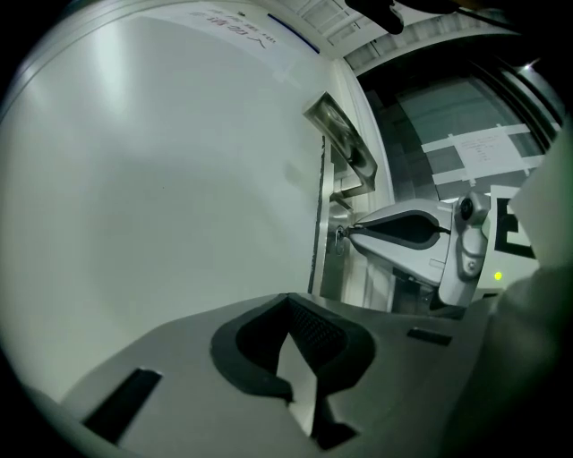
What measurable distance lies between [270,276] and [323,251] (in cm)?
6.8

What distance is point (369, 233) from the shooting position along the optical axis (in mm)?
127

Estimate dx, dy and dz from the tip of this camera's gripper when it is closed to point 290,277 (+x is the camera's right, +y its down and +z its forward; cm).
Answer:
(-0.5, -0.5, 1.6)

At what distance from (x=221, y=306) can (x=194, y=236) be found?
0.053 meters

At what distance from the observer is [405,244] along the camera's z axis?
99 millimetres

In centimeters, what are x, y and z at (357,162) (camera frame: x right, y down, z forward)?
(7.1, -6.7, 12.0)

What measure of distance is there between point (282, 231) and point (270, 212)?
21 millimetres

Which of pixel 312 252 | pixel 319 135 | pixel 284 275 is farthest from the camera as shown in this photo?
pixel 319 135

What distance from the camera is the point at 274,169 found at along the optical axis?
12.4cm

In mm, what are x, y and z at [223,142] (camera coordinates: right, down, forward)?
(-53, -70, 94)

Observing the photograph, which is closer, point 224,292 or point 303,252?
point 224,292

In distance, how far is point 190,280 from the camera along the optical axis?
7.4cm

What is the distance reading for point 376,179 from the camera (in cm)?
23.6

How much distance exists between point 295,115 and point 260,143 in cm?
9.0

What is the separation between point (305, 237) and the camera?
5.65 inches

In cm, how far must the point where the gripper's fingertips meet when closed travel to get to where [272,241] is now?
4.7

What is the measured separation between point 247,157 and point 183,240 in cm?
8.3

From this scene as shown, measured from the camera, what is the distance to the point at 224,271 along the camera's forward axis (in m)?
0.089

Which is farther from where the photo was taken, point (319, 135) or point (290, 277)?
point (319, 135)

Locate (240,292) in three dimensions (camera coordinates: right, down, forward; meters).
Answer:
(-0.036, 0.050, 0.094)

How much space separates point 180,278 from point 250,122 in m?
0.145

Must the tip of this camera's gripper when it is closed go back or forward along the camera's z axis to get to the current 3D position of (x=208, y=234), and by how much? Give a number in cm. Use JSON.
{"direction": "back", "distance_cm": 2.6}

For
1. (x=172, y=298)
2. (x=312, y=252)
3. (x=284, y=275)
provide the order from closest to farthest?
(x=172, y=298) → (x=284, y=275) → (x=312, y=252)

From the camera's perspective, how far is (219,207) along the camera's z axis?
0.298 feet

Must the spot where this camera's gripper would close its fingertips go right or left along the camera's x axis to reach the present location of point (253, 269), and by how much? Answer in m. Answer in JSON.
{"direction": "left", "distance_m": 0.035}

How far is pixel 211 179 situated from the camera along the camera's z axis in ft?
0.288

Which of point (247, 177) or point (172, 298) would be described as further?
point (247, 177)
